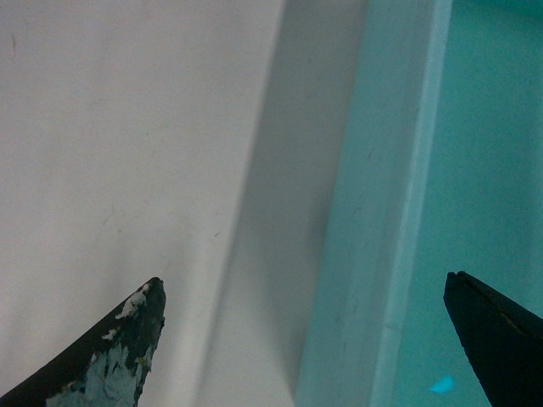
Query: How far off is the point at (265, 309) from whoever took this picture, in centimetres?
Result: It's 16.4 cm away.
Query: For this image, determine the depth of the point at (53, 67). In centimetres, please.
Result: Roughly 16.8 cm from the viewpoint.
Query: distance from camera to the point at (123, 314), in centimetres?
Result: The depth is 7.9 cm.
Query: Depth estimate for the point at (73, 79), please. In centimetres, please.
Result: 16.2 cm.
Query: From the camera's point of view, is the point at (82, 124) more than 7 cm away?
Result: yes
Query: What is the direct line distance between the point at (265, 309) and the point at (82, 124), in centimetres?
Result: It's about 11.9 cm.
